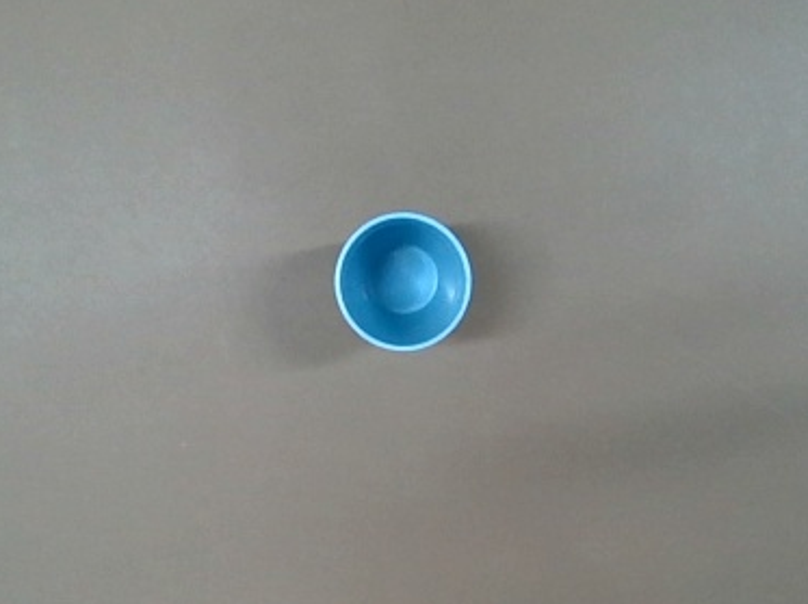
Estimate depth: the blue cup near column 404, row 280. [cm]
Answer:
The blue cup near column 404, row 280 is at a depth of 56.4 cm.
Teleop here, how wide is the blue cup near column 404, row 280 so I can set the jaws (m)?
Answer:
The blue cup near column 404, row 280 measures 0.085 m across.
